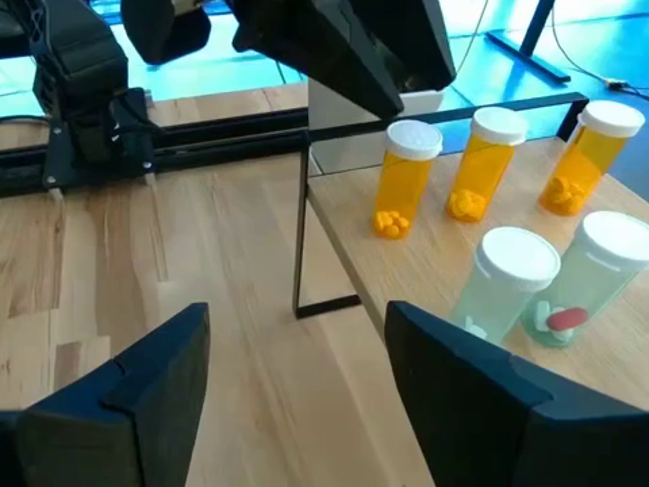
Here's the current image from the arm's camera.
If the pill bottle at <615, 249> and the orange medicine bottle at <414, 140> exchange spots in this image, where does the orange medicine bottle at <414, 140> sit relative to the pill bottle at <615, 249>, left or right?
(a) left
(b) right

(b)

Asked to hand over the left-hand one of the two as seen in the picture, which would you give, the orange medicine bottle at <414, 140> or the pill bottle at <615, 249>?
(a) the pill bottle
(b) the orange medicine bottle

(b)

